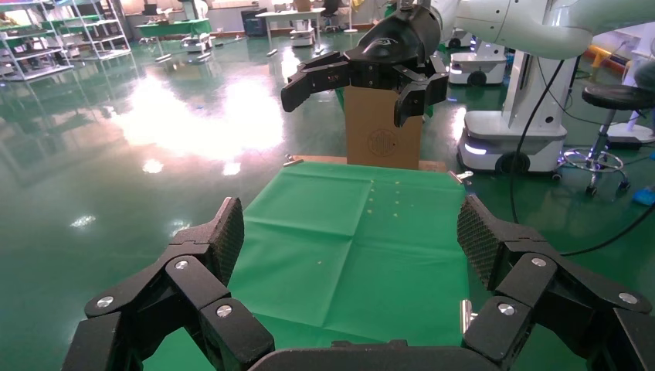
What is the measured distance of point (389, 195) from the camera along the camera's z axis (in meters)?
1.042

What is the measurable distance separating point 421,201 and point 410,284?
0.340m

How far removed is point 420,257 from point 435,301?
132 millimetres

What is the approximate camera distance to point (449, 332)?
0.646 m

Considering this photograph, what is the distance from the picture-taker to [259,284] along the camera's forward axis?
73.0cm

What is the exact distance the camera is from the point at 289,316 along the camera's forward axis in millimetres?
669

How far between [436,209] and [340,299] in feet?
1.420

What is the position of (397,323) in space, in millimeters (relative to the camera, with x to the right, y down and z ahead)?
(136, 264, 661)

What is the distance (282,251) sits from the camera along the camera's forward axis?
2.685 ft

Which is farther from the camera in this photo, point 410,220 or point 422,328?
point 410,220

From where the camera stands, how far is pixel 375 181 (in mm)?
1111

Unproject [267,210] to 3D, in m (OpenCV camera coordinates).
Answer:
(-0.171, 0.059, 0.950)

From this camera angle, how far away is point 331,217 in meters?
0.938

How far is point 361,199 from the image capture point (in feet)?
3.348

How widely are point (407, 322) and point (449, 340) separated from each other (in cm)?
8.2

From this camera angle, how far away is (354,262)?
797mm

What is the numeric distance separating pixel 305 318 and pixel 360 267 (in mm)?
185

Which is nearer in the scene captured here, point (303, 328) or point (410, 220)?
point (303, 328)

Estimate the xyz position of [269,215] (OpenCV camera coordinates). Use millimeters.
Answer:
(-164, 71, 934)

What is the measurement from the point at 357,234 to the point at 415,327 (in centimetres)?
28.9
